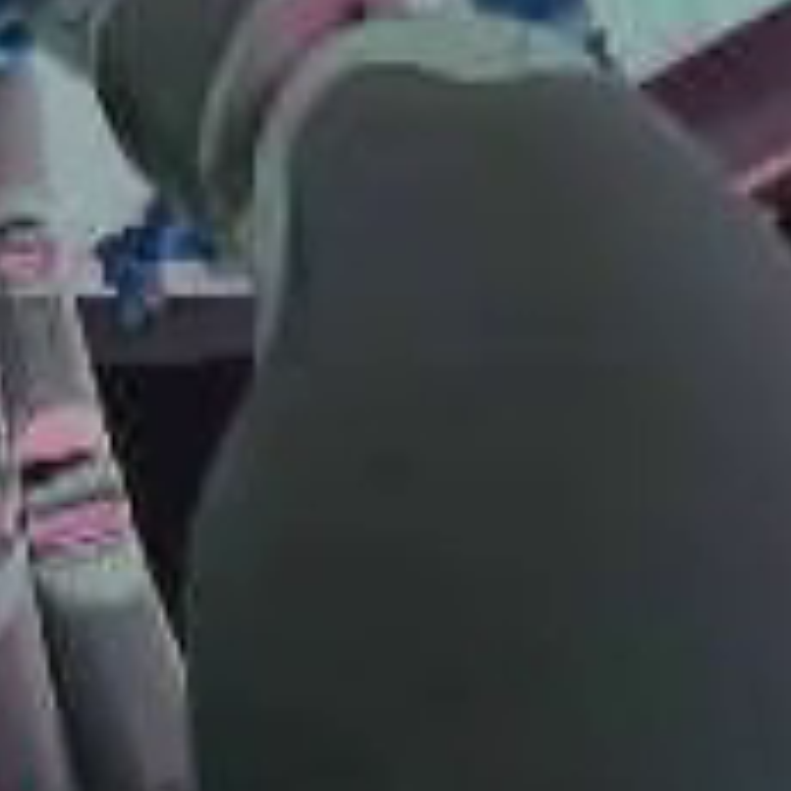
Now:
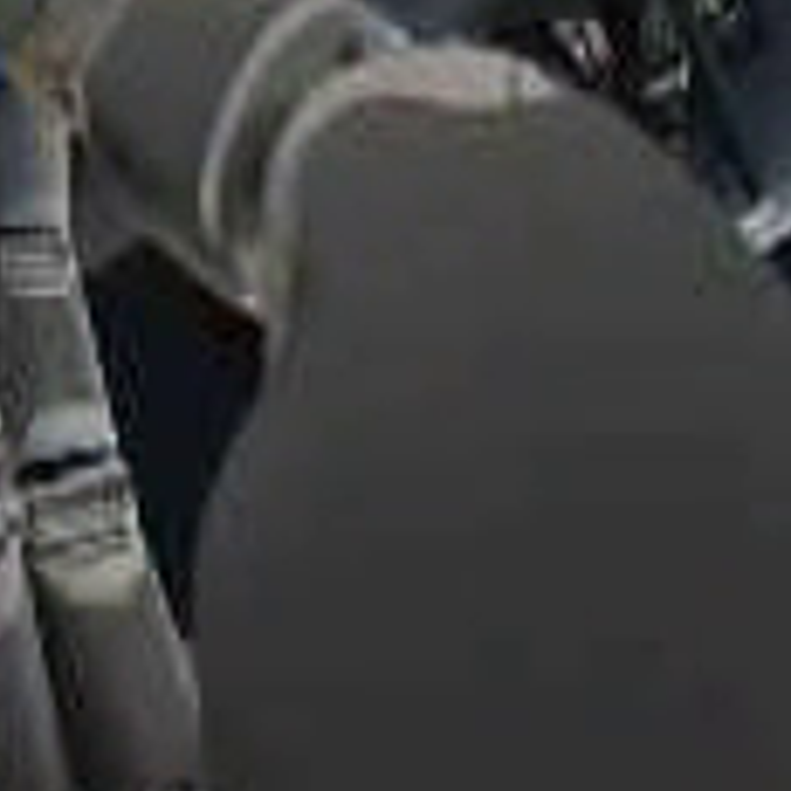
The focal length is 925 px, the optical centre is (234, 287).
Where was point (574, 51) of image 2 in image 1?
out of view
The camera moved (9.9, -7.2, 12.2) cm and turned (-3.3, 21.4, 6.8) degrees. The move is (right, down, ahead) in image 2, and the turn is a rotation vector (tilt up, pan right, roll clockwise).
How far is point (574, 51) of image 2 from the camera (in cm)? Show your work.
Match in image 1: out of view, so can't triangulate
Estimated depth ≈ 63.0 cm
